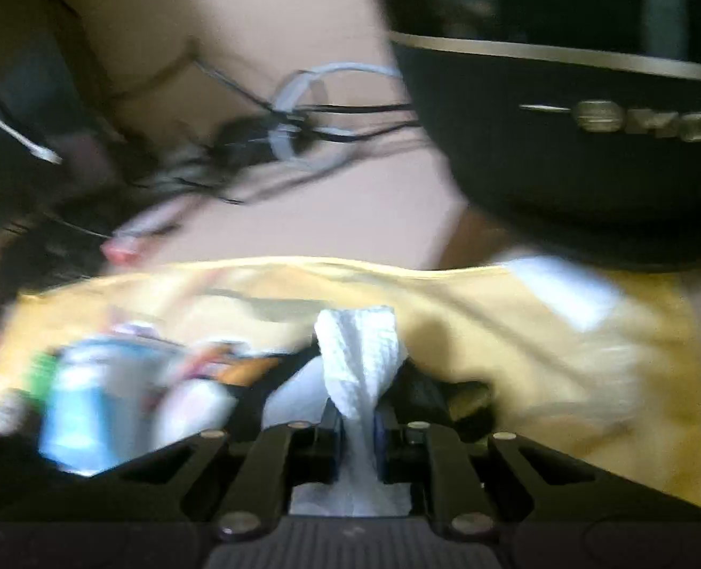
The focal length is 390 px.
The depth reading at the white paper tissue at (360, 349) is 0.14m.
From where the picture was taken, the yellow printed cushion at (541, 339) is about 0.19m away.
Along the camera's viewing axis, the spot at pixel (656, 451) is 0.13m out.
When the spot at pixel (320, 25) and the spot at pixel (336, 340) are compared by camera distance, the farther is the spot at pixel (320, 25).
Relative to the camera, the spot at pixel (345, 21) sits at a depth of 0.36m.
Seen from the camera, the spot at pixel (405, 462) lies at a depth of 0.09m.
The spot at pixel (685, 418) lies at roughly 0.13m from the camera.
